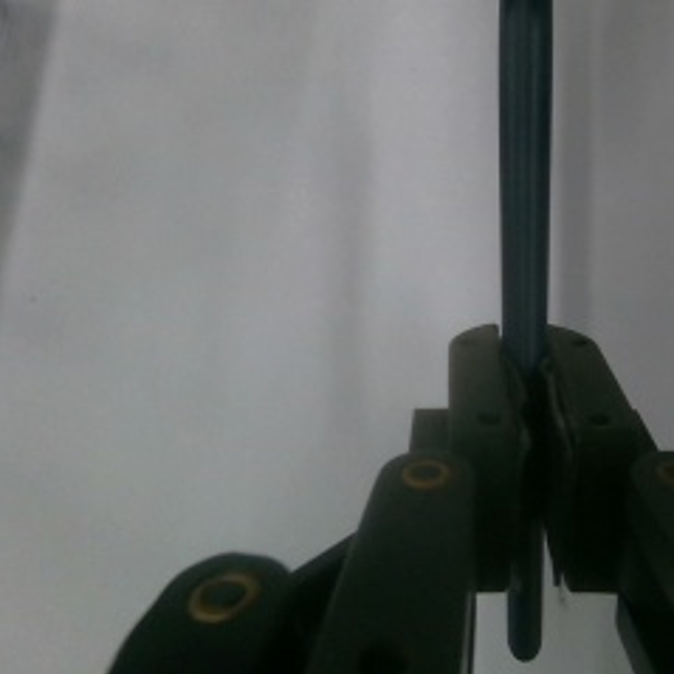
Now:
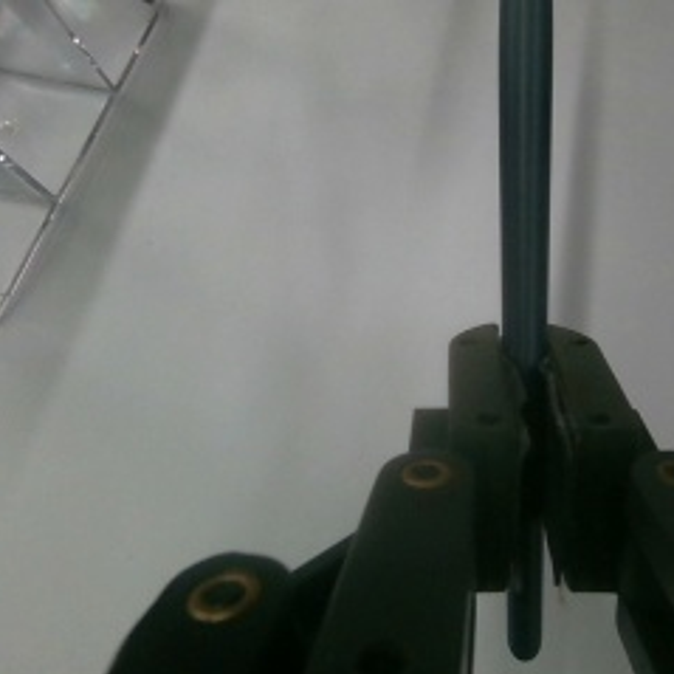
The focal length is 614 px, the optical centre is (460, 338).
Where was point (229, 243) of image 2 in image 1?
[120, 288]
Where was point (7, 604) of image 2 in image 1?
out of view
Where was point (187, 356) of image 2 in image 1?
[93, 424]
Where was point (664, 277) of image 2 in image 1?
[606, 266]
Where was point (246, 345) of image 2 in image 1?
[155, 403]
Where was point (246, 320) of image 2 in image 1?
[151, 374]
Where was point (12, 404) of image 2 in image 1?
out of view
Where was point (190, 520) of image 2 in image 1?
[123, 603]
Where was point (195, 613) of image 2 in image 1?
on the gripper
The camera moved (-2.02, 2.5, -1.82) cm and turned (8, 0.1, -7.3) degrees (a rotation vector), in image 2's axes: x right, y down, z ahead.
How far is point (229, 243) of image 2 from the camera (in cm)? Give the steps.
Match in image 1: (120, 288)
Lens distortion: small
With the camera's turn undone = (120, 288) rotated by (-8, -0.1, 7.3) degrees = (124, 331)
Disparity in x = 124 - 229 = -105 px
Pixels from centre = 124 - 460 = -336 px
Depth = (focal length * move right - pixels from centre * move ahead) / disparity = (614 * (-2.02) - (-336) * (-1.82)) / (-105) = (-1240.28 - 611.52) / (-105) = -1851.8 / (-105) = 17.6 cm
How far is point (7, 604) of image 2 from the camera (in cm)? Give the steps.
Match in image 1: out of view, so can't triangulate
Depth ~ 14.3 cm
